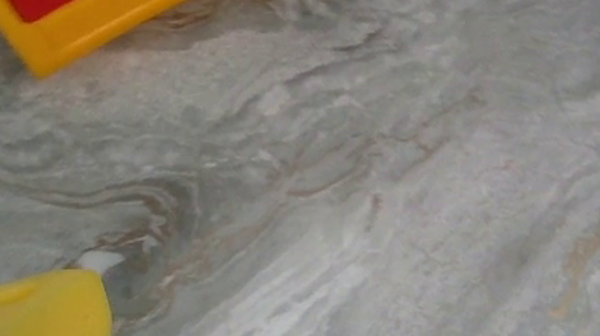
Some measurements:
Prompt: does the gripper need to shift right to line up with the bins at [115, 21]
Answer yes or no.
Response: No.

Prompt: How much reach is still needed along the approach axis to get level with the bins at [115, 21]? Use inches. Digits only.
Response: 10.0

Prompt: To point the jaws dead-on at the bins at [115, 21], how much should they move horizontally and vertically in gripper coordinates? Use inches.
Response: left 6.2 / down 1.7

